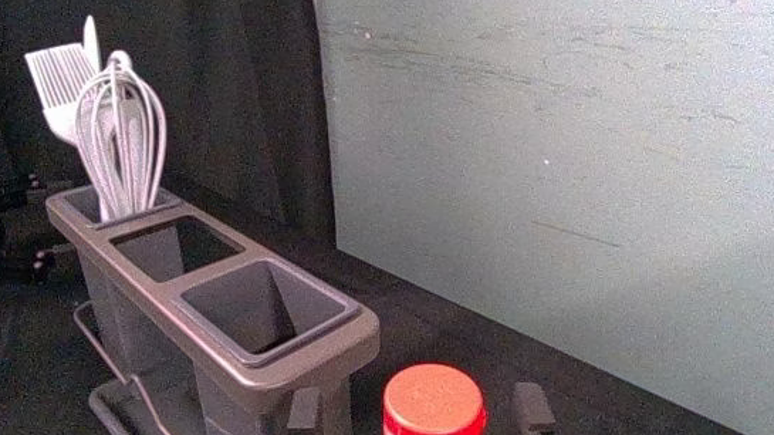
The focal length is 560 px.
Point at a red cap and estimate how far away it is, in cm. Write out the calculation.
Pixel: (435, 415)
Edge pixels: (384, 427), (483, 427)
Size in pixels = 483 - 384 = 99 px
Physical size ~ 2.8 cm
Distance from the camera = focal length * physical size / size in pixels = 560 * 2.8 / 99 = 15.8 cm
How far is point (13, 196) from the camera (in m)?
0.446
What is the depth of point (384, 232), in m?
1.016
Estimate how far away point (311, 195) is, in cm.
104.4
